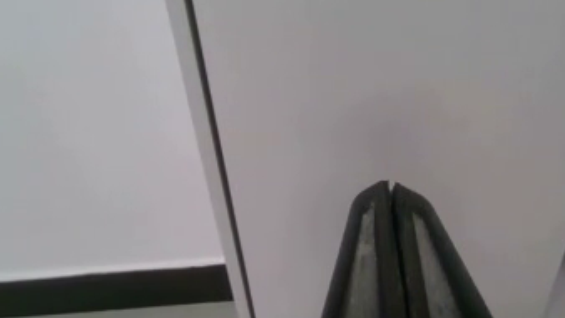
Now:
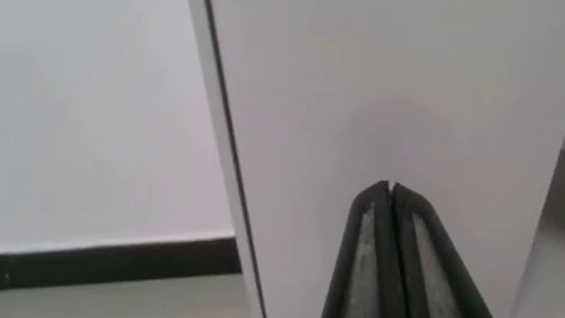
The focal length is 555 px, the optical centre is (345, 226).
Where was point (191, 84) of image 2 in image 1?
[183, 107]
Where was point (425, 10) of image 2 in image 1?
[440, 47]
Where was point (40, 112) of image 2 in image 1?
[23, 138]
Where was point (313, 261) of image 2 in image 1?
[313, 311]
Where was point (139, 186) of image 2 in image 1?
[129, 213]
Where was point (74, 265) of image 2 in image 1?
[62, 293]
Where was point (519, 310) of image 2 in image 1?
out of view
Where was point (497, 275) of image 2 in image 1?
out of view
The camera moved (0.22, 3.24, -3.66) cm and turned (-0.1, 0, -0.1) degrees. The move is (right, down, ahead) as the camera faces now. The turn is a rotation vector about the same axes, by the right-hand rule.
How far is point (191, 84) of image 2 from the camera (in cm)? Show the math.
In image 1: (183, 107)
Lens distortion: small
With the camera's turn undone = (183, 107) rotated by (0.1, 0, 0.1) degrees = (183, 106)
Shift in y = 106 - 84 = 22 px
Pixels from centre = 106 - 226 = -120 px
Depth = (focal length * move down - pixels from centre * move ahead) / shift = (555 * 3.24 - (-120) * (-3.66)) / 22 = (1798.2 - 439.2) / 22 = 1359 / 22 = 61.8 cm
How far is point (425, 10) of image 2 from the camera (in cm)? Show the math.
In image 1: (440, 47)
Lens distortion: small
With the camera's turn undone = (440, 47) rotated by (0.1, 0, 0.1) degrees = (440, 46)
Shift in y = 46 - 10 = 36 px
Pixels from centre = 46 - 226 = -180 px
Depth = (focal length * move down - pixels from centre * move ahead) / shift = (555 * 3.24 - (-180) * (-3.66)) / 36 = (1798.2 - 658.8) / 36 = 1139.4 / 36 = 31.7 cm
